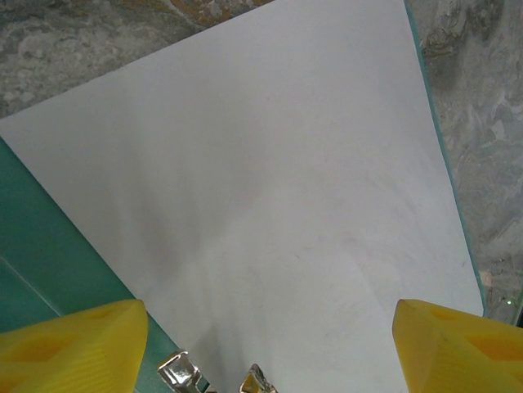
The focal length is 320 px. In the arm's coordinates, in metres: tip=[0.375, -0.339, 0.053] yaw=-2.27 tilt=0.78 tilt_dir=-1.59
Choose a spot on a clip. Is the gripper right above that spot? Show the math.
Clip: pixel (184, 372)
Going straight down, the gripper lands at: (217, 293)
Gap right in the image ≈ -0.012 m
Gap up in the image ≈ -0.026 m
Image right, in the arm's axes = (cos(yaw), sin(yaw)) = (cos(-2.27), sin(-2.27)) = (-0.644, -0.765)
Image up, in the arm's axes = (-sin(yaw), cos(yaw)) = (0.765, -0.644)
Move = gap right · image right + gap up · image up = -0.012 · (-0.644, -0.765) + (-0.026) · (0.765, -0.644) = (-0.012, 0.026) m
Target = tip + move = (0.375, -0.339) + (-0.012, 0.026) = (0.363, -0.313) m
Length of the move = √((-0.012)² + 0.026²) = 0.029 m
Lined up (within 0.02 m)? 0.029 ≥ 0.02, so no
